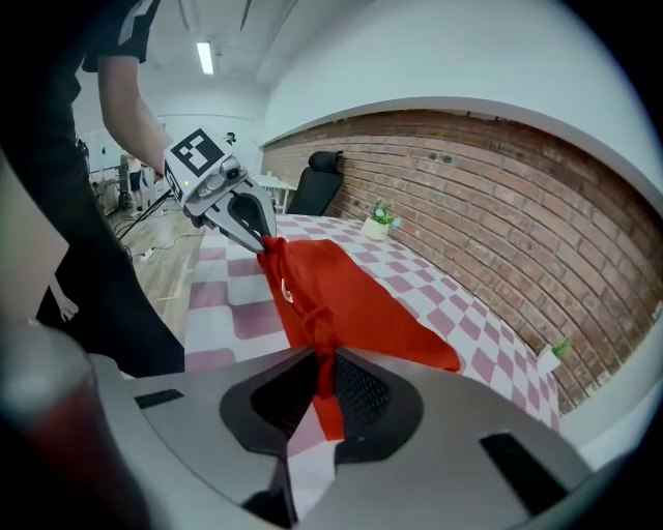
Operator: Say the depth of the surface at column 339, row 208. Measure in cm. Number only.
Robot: 111.8
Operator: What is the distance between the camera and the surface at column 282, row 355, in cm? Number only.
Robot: 9.3
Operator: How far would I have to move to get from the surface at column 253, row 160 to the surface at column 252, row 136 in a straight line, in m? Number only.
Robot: 0.638
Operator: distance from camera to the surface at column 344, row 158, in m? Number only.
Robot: 0.999
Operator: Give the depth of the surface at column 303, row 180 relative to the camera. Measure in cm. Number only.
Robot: 121.2
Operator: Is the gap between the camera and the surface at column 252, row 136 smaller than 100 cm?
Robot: No
